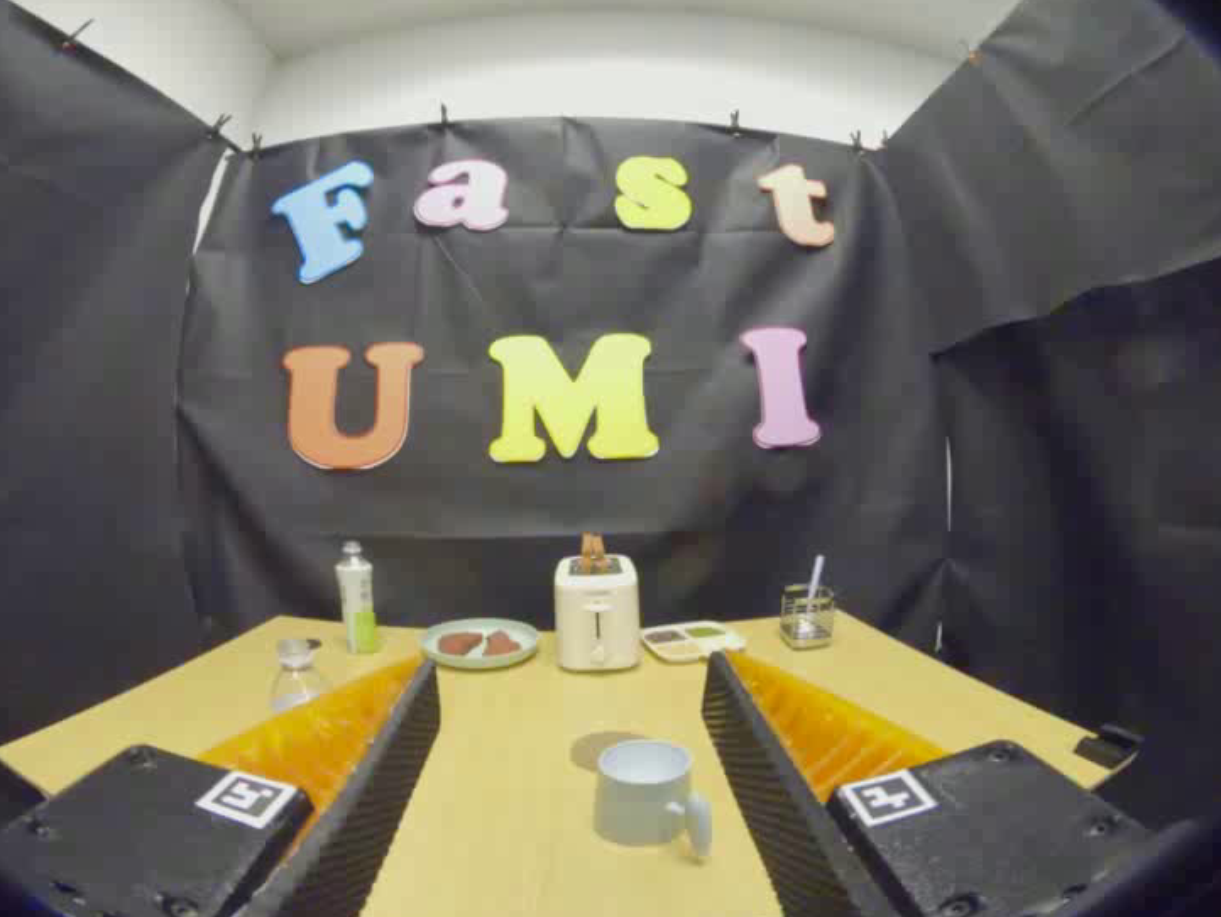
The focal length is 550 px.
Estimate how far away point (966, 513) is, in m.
1.016
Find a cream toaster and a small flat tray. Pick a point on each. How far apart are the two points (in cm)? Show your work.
Cream toaster: pixel (597, 613), depth ≈ 75.3 cm
Small flat tray: pixel (692, 642), depth ≈ 82.9 cm
Gap in the image plane ≈ 18.4 cm
Depth gap = 82.9 - 75.3 = 7.6 cm
Distance = √(gap in the image plane² + depth gap²) = √(18.4² + 7.6²) = 19.9 cm
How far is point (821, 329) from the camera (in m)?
1.129
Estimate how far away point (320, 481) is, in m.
1.036
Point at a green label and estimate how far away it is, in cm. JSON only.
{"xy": [355, 596], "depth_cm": 80.2}
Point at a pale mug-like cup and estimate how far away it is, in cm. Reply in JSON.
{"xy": [643, 796], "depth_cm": 32.0}
